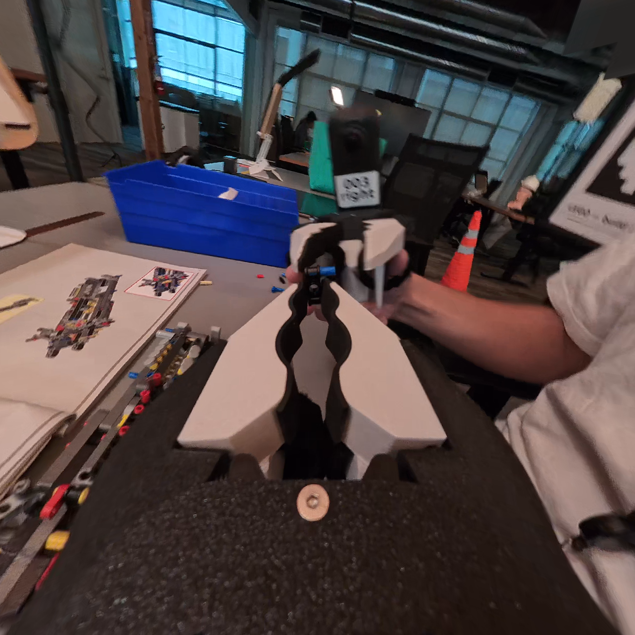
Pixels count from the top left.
Q: Along the viewing direction, how far away is the spot at pixel (494, 69)? Round it.
A: about 475 centimetres
Q: In this image, is the spot at pixel (63, 498) over 28 centimetres away from the camera? True or false?
A: false
Q: I'm trying to tell which is farther from the camera, the spot at pixel (488, 410) or the spot at pixel (348, 139).
A: the spot at pixel (488, 410)
Q: Say which is nearer to the lens: the spot at pixel (564, 419) or the spot at pixel (460, 169).
A: the spot at pixel (564, 419)
Q: Distance, the spot at pixel (494, 69) to the spot at pixel (63, 498)? Round it.
A: about 723 centimetres
Q: Where along the depth axis is the spot at pixel (58, 260), counting from the camera? Round it.
A: about 35 centimetres
Q: Compute the norm of the vector from the spot at pixel (460, 169) to the spot at pixel (564, 419). Round it.
A: about 112 centimetres
